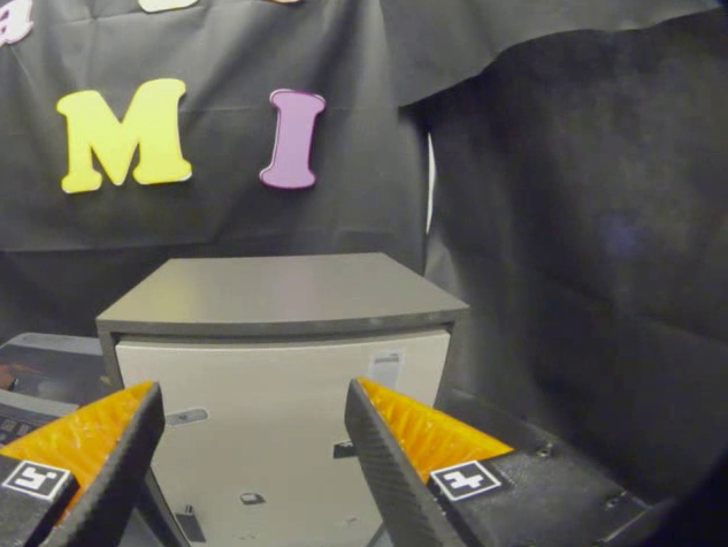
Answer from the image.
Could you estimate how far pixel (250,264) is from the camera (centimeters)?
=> Approximately 54.9 centimeters.
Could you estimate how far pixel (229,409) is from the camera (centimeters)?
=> Approximately 30.8 centimeters.
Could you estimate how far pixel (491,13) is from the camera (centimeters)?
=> Approximately 49.4 centimeters.
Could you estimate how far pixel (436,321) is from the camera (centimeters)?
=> Approximately 36.1 centimeters.
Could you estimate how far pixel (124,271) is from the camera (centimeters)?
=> Approximately 82.7 centimeters.
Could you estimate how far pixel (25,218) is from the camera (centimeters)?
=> Approximately 67.7 centimeters.
